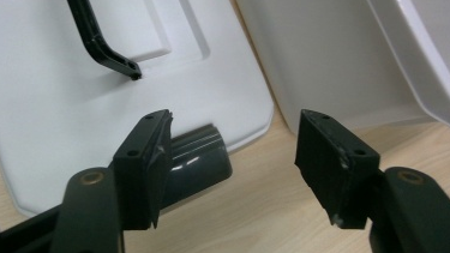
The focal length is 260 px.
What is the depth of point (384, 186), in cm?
6.6
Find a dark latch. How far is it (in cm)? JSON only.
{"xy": [199, 162], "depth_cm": 16.0}
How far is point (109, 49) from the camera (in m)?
0.137
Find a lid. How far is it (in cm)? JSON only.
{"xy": [77, 89], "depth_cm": 15.8}
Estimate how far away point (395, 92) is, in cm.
12.2
